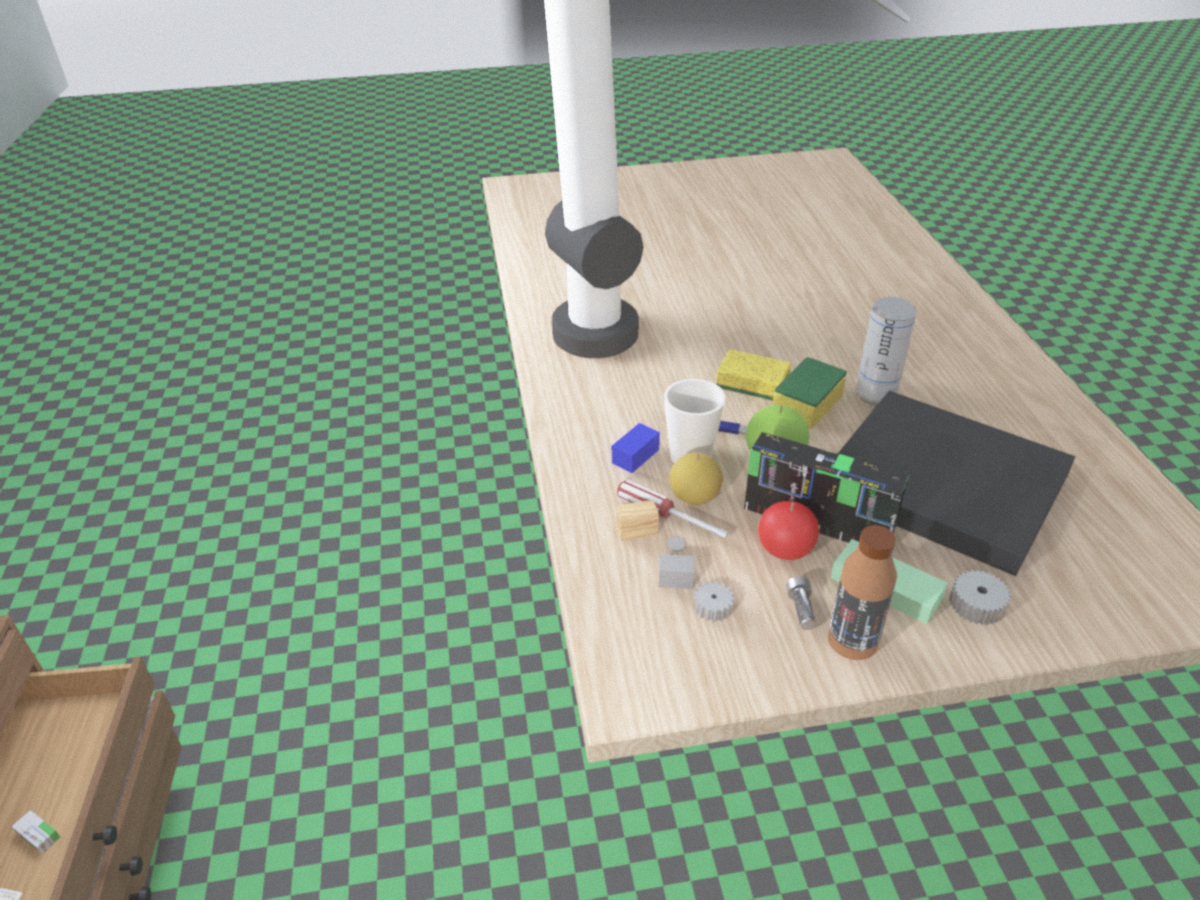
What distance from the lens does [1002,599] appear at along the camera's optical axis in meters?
0.925

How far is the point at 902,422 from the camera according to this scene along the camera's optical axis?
113.0 centimetres

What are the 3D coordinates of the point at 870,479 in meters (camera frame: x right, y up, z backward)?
(0.278, -0.030, -0.964)

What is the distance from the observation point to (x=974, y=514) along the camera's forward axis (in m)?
1.006

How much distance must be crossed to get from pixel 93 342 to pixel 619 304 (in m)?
2.373

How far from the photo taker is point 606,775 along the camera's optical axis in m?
1.795

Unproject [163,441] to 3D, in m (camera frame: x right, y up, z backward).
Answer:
(-1.212, 0.024, -2.603)

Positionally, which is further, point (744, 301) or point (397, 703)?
point (397, 703)

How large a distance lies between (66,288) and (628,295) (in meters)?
2.668

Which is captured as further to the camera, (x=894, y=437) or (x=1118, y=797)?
(x=1118, y=797)

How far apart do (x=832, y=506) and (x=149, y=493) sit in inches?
79.59

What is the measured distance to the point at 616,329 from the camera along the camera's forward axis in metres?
1.291

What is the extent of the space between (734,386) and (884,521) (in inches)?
12.61

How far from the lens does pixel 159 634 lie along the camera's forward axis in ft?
6.810

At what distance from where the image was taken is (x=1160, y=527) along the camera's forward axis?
1.030 meters

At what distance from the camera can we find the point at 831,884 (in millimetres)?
1627

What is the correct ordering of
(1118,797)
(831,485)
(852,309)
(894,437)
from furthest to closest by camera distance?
1. (1118,797)
2. (852,309)
3. (894,437)
4. (831,485)
